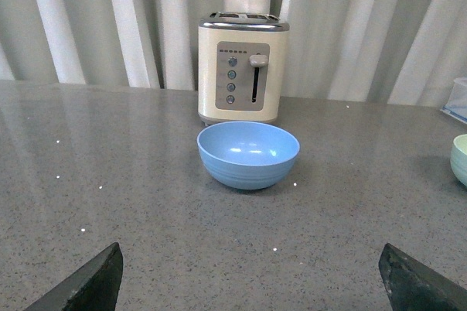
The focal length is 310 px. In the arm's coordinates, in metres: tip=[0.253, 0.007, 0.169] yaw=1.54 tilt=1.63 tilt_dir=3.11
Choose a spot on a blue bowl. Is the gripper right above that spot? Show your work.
Blue bowl: at (247, 155)
Where the gripper would land: below the image
Error right in the image ≈ 0.039 m
Error up in the image ≈ 0.360 m
Image right, in the arm's axes = (cos(yaw), sin(yaw)) = (cos(1.54), sin(1.54)) = (0.031, 1.000)
Image up, in the arm's axes = (-sin(yaw), cos(yaw)) = (-1.000, 0.031)
Move = error right × image right + error up × image up = 0.039 × (0.031, 1.000) + 0.360 × (-1.000, 0.031) = (-0.359, 0.050) m
Target = tip + move = (0.253, 0.007) + (-0.359, 0.050) = (-0.106, 0.057) m
Distance to move = √((-0.359)² + 0.050²) = 0.362 m
Lined up (within 0.02 m)? 0.362 ≥ 0.02, so no
